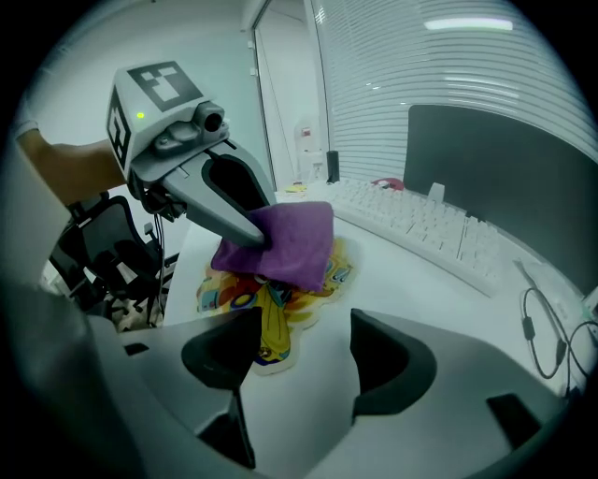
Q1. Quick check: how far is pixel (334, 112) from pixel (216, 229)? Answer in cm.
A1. About 70.3 cm apart.

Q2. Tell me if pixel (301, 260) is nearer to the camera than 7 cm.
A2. Nope.

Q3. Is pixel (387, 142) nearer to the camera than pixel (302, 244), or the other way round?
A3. pixel (302, 244)

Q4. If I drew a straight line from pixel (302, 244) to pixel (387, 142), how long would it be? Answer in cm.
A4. That's roughly 51.8 cm.

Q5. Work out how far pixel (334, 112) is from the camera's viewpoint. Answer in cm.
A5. It's 48.8 cm away.

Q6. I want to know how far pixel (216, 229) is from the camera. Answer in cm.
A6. It's 11.0 cm away.

